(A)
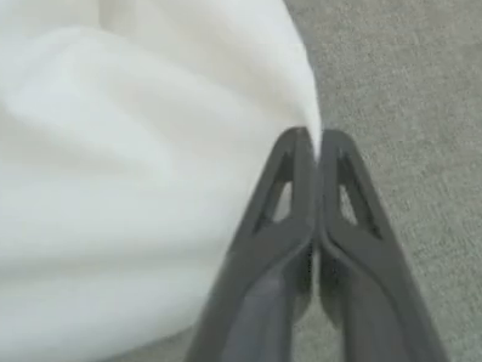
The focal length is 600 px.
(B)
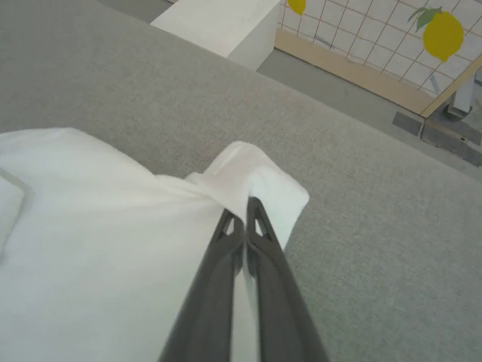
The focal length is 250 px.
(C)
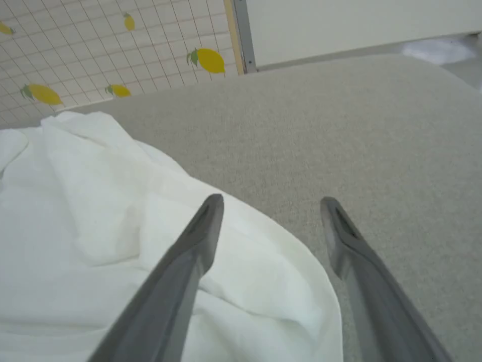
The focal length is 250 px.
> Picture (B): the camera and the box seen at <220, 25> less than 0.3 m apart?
No.
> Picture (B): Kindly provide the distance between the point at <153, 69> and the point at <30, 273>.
The distance is about 0.184 m.
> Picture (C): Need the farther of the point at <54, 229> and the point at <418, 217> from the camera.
It's the point at <54, 229>.
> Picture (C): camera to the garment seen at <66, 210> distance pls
0.235 m from the camera.
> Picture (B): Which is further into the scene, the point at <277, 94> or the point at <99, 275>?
The more distant is the point at <277, 94>.
